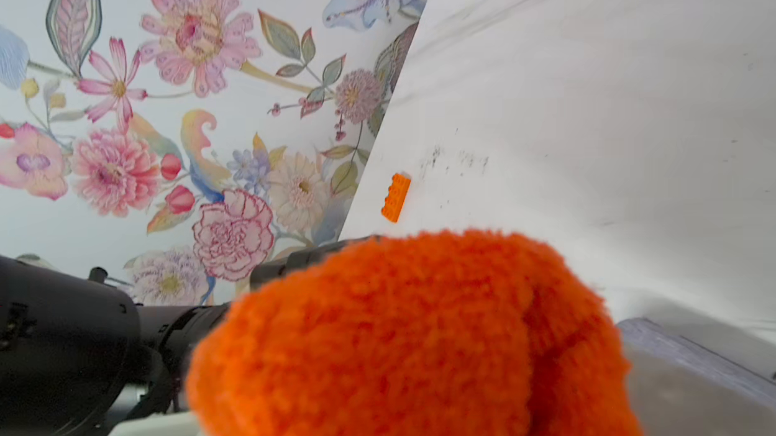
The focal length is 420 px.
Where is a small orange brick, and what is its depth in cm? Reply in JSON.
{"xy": [401, 182], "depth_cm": 62.4}
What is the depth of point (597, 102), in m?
0.396
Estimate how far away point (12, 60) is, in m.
0.510
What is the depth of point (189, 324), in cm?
20.1
